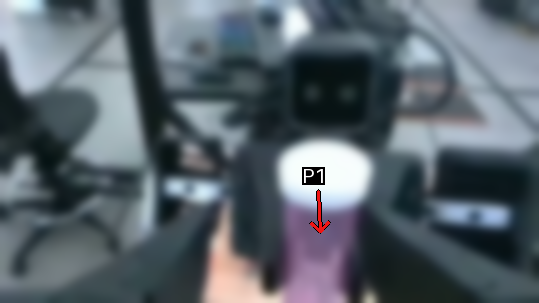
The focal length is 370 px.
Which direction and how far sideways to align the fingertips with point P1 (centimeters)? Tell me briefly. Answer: 0.8 cm to the right, approximately.
